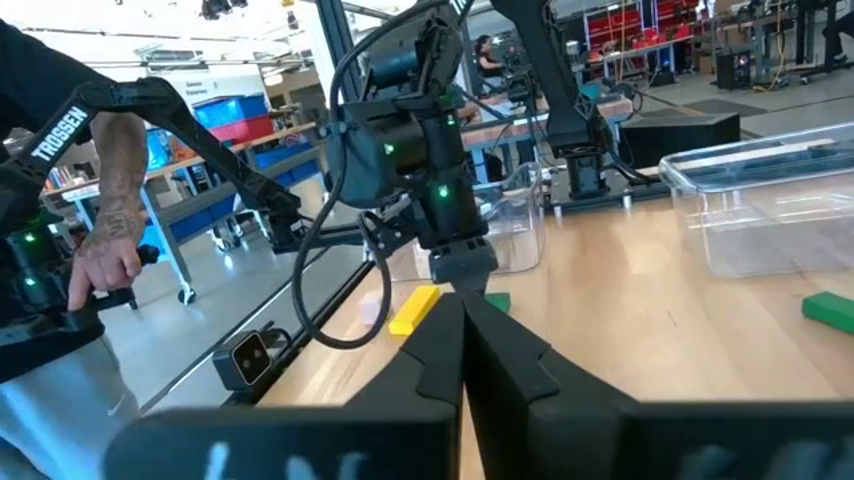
For the bright green block @ [825, 307] to get to the small yellow block @ [422, 299], it must be dragged across the image to the left.
In distance from the camera, the small yellow block @ [422, 299] compared with the bright green block @ [825, 307] is farther.
